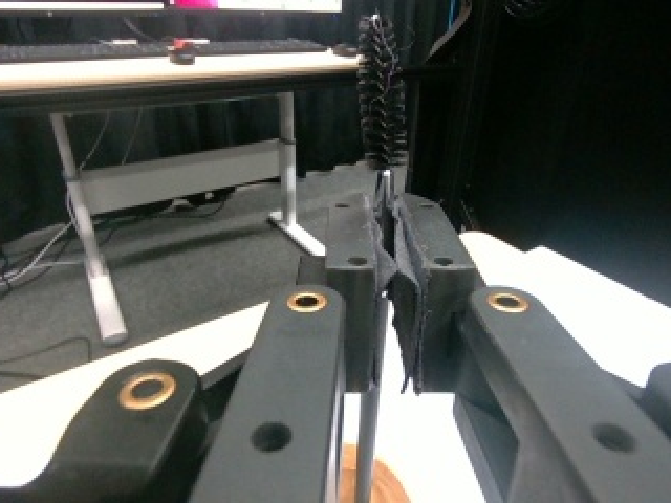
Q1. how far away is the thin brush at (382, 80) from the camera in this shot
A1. Approximately 10.7 centimeters.

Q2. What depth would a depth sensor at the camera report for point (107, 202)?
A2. The depth is 155.4 centimeters.

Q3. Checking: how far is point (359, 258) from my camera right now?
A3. It's roughly 8.7 centimeters from the lens.

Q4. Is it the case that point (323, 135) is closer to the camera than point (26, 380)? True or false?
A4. false

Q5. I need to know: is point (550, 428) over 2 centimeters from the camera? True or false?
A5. true

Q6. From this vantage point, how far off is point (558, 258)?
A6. The depth is 52.7 centimeters.

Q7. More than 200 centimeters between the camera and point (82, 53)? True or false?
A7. false

